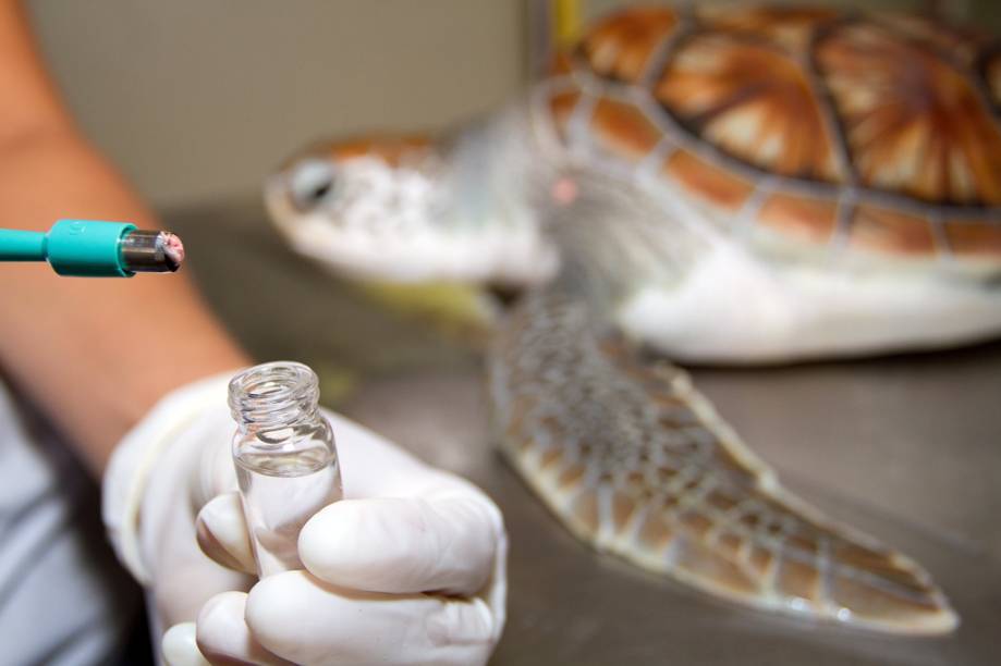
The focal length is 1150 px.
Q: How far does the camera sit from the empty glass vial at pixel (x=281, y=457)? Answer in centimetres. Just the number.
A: 22.2
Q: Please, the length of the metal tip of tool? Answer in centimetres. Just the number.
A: 1.1
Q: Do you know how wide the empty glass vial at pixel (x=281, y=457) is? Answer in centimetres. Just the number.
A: 2.0
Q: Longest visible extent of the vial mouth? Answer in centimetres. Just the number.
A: 1.7
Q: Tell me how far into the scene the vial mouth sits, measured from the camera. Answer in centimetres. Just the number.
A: 21.4
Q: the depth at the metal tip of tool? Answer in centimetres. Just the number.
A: 20.0
